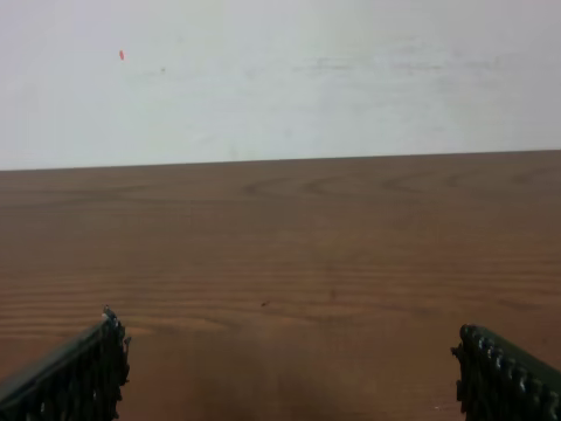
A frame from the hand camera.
Input: What's the depth to point (70,239)? (in centimetres)
Output: approx. 44.8 centimeters
Input: Is point (13,199) nearer to the camera than point (450,371), or the other way round?
Output: point (450,371)
Input: Can you tell how far point (166,278) is from the camera? (in centimetres)
Output: approx. 37.9 centimeters
Input: How far apart are point (13,199) and point (166,278) in real space, point to point? (in centimetres)
Output: approx. 30.8 centimeters
Input: How far is it from point (274,19) over to point (554,372)? (in centimetres)
Output: approx. 55.0 centimeters
Input: how far away is point (247,137) from the camera in this shot
(in centimetres)
Output: approx. 60.8 centimeters
